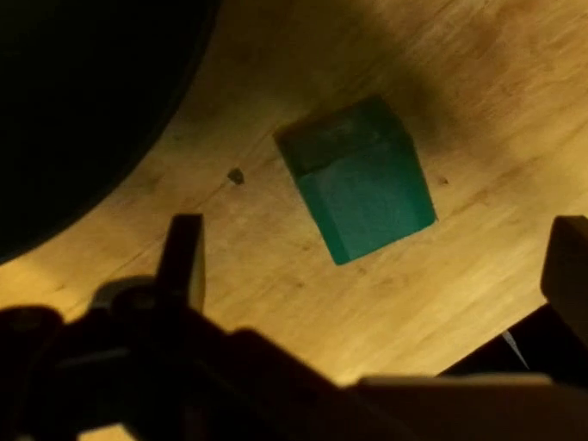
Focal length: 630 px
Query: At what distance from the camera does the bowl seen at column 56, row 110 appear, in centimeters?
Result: 17.2 cm
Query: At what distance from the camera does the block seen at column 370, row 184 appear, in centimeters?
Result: 20.1 cm
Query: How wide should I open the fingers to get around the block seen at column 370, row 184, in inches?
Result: 1.5 in
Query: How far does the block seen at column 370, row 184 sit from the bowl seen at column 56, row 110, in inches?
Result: 3.8 in
